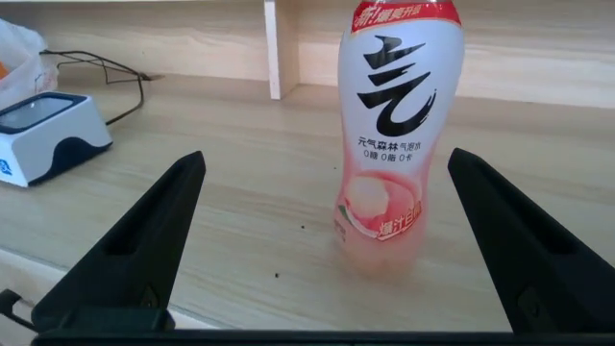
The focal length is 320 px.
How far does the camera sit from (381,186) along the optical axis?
18.7 cm

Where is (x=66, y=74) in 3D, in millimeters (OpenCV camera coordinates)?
(-580, -241, 753)

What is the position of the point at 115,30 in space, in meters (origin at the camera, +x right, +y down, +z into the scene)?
(-0.448, -0.338, 0.731)

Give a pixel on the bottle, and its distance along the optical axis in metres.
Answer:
[399,125], 0.163 metres

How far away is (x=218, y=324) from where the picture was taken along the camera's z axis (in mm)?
197

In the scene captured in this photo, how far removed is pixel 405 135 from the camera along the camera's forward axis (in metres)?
0.166

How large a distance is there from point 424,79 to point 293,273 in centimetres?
15.8

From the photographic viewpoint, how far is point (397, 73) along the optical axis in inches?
5.88

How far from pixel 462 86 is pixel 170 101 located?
1.650ft

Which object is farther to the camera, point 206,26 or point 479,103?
point 206,26

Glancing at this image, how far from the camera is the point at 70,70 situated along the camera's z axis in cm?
78.2

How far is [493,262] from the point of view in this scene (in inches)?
3.73

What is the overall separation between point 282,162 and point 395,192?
7.46 inches

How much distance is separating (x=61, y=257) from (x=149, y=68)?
626mm

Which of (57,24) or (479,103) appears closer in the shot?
(479,103)

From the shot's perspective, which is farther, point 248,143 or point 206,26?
point 206,26

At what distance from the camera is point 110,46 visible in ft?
2.492

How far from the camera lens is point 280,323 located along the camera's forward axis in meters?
0.195
